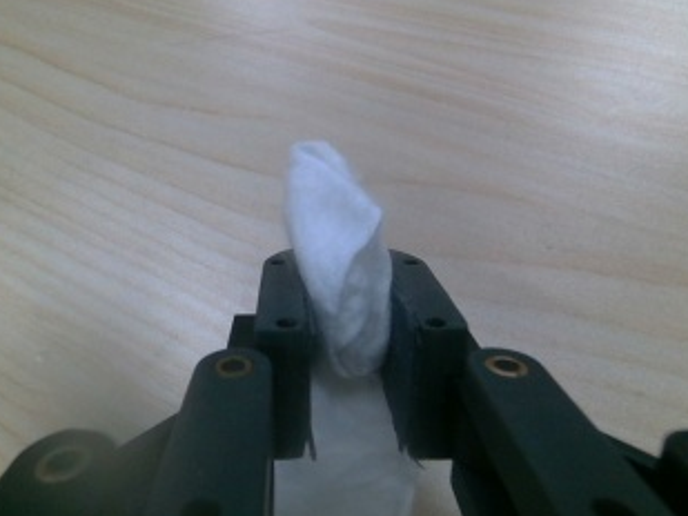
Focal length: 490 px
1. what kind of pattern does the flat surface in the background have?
wood grain
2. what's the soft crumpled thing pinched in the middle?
a wad of tissue or cloth
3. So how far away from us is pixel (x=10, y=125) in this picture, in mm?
157 mm
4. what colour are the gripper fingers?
black
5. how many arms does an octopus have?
eight
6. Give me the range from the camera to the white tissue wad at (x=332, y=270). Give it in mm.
86 mm
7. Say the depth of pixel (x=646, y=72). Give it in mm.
165 mm
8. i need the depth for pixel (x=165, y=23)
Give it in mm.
179 mm
